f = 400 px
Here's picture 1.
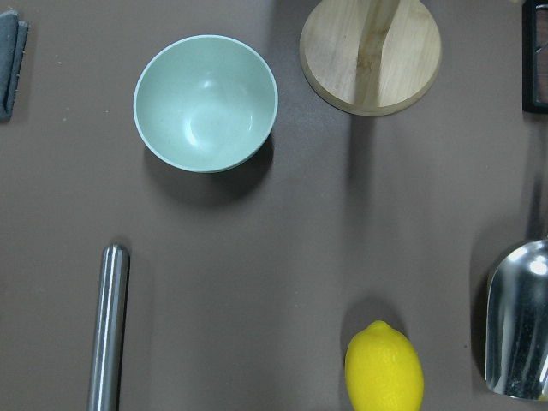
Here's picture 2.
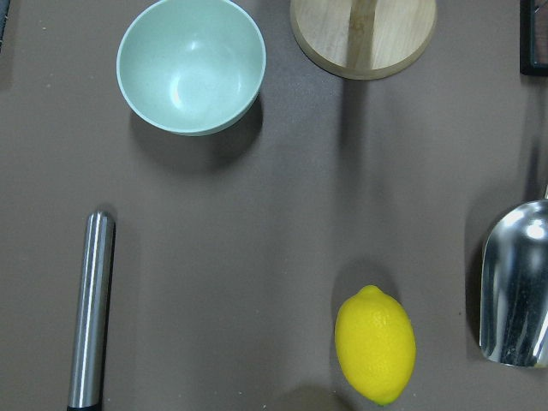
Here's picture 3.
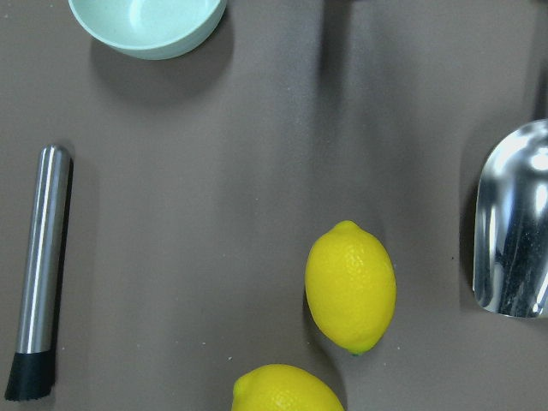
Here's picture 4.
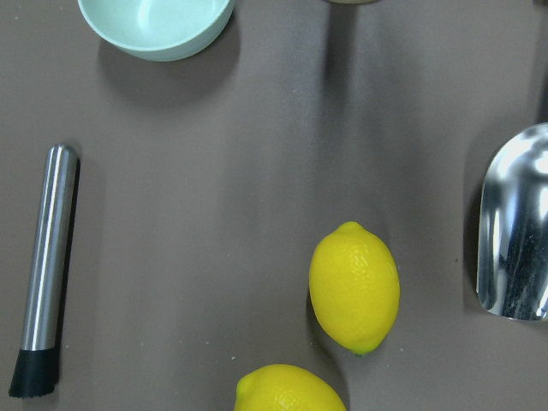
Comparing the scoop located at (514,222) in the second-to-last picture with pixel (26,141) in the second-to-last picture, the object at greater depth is pixel (26,141) in the second-to-last picture.
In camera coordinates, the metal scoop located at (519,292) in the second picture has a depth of 35.4 centimeters.
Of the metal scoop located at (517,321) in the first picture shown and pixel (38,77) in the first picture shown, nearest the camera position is the metal scoop located at (517,321) in the first picture shown.
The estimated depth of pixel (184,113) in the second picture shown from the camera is 39.8 centimeters.
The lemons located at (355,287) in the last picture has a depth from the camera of 26.3 centimeters.
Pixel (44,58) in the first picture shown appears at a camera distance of 44.2 centimeters.
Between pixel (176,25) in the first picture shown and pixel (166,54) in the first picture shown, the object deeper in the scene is pixel (176,25) in the first picture shown.
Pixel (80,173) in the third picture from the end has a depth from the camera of 39.9 centimeters.
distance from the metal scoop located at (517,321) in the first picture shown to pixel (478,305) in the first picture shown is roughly 3.4 centimeters
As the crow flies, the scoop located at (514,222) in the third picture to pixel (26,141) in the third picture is 42.5 centimeters.
